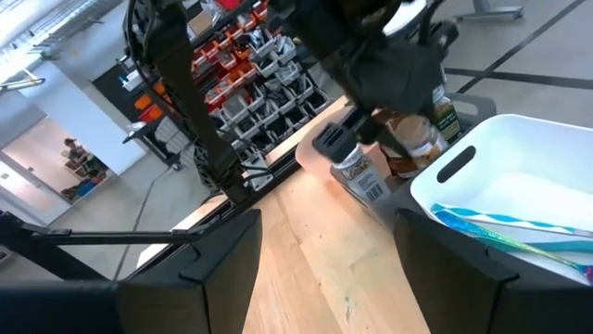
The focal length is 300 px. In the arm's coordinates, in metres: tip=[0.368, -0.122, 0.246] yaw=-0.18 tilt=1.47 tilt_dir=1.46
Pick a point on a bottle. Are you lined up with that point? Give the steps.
Bottle: at (419, 135)
Where the gripper would land if lowered straight down: below the picture
Offset right in the picture ~ 0.075 m
Offset up in the picture ~ 0.225 m
Picture right, in the arm's axes = (cos(yaw), sin(yaw)) = (cos(-0.18), sin(-0.18)) = (0.984, -0.179)
Picture up, in the arm's axes = (-sin(yaw), cos(yaw)) = (0.179, 0.984)
Move = offset right * picture right + offset up * picture up = 0.075 * (0.984, -0.179) + 0.225 * (0.179, 0.984) = (0.114, 0.208) m
Target = tip + move = (0.368, -0.122) + (0.114, 0.208) = (0.482, 0.086) m
Distance to move = sqrt(0.114**2 + 0.208**2) = 0.237 m
Lined up (within 0.02 m)? 0.237 >= 0.02, so no
